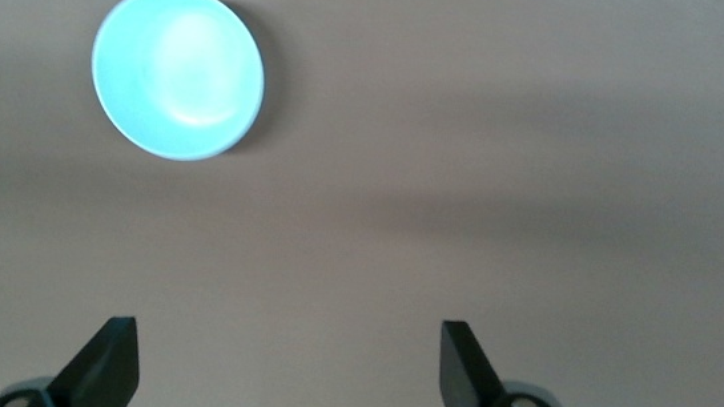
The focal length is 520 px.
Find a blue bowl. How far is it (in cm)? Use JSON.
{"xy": [175, 59], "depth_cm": 38.7}
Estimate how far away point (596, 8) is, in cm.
36.7
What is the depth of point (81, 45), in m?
0.397
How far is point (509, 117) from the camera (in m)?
0.391
